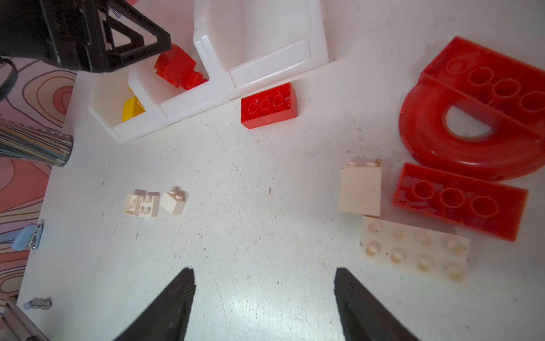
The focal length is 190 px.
If a caption for this image read 'the red rectangular brick at (268, 104) is on the right, the tall white brick at (361, 189) is on the left', would the caption contain an error?
=> yes
If a plate must go to the left of both the tall white brick at (361, 189) and the red rectangular brick at (268, 104) in the image, which one must it go beside, the tall white brick at (361, 189) or the red rectangular brick at (268, 104)?
=> the red rectangular brick
If I flick the flat white plate at (413, 251) sideways toward whichever left-or-right border of the image is farthest, does it go left or right?
=> left
If the flat white plate at (413, 251) swapped spots with whatever lies at the centre of the frame, would the flat white plate at (413, 251) head right or left?
=> left
